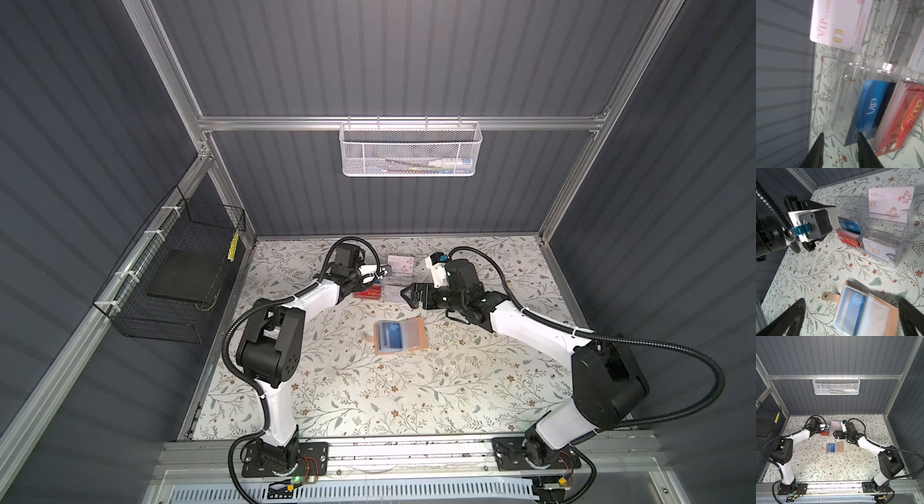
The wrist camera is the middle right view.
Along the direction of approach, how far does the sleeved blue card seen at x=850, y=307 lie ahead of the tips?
84 mm
